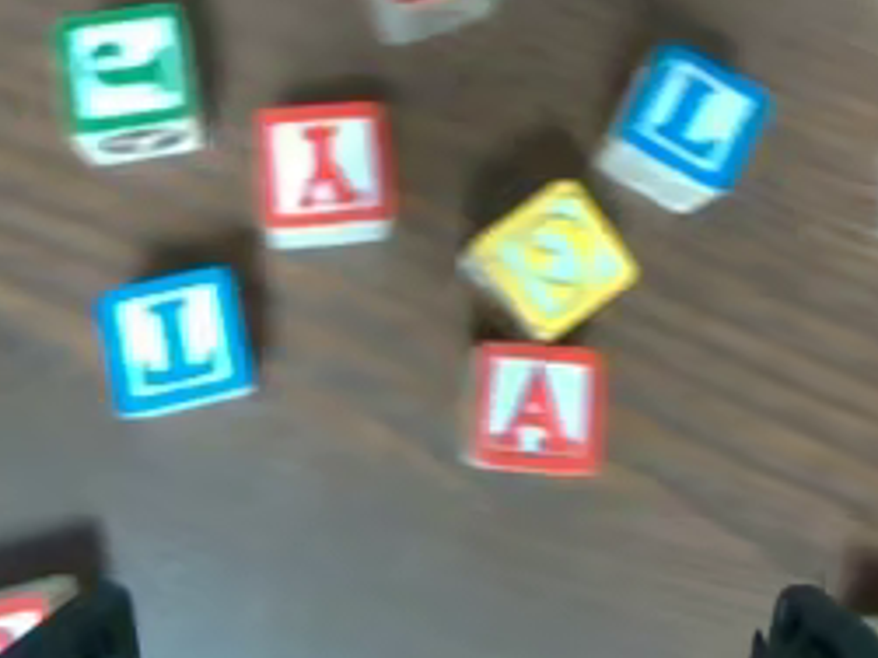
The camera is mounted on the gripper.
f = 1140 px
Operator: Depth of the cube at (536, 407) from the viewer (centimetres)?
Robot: Approximately 27.3 centimetres.
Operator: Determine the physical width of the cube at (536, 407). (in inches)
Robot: Approximately 1.2 inches.
